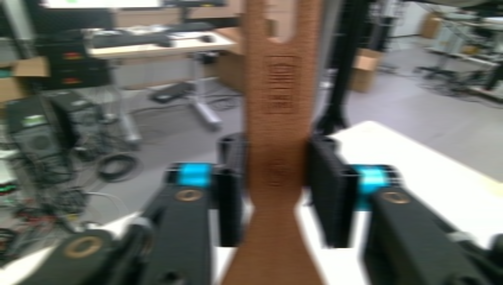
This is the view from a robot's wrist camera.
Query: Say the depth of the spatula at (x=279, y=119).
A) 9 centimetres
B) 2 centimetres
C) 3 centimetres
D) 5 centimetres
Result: A
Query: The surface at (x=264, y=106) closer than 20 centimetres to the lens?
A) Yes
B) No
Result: A
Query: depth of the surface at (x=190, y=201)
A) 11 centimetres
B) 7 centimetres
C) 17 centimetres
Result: B
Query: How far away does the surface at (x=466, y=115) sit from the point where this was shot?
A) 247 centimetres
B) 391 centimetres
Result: A
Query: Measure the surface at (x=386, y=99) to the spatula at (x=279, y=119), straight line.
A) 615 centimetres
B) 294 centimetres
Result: B
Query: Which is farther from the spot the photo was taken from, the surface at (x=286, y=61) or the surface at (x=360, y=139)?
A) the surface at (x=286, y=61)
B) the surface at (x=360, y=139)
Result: B
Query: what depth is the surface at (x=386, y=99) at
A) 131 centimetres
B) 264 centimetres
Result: B
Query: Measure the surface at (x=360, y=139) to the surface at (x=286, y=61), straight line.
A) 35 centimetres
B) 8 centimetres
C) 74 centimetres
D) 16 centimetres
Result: C
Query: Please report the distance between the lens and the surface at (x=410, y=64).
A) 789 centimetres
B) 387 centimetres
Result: B
